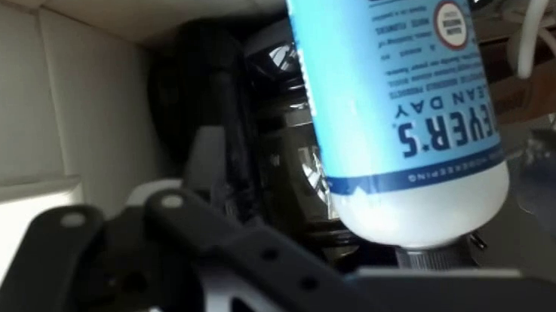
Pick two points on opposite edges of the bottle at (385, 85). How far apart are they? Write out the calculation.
True size: about 6.4 cm
Opposite edges: (308, 102), (483, 64)
Size in pixels = sqrt((483 - 308)^2 + (102 - 64)^2) = 179 px
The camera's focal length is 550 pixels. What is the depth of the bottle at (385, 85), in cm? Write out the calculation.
Depth = focal length * true size / size in pixels = 550 * 6.4 / 179 = 19.7 cm
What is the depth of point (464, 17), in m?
0.197
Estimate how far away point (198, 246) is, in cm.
9.6
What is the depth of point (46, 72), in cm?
24.4
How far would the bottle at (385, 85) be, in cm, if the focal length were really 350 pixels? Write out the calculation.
Depth = focal length * true size / size in pixels = 350 * 6.4 / 179 = 12.5 cm
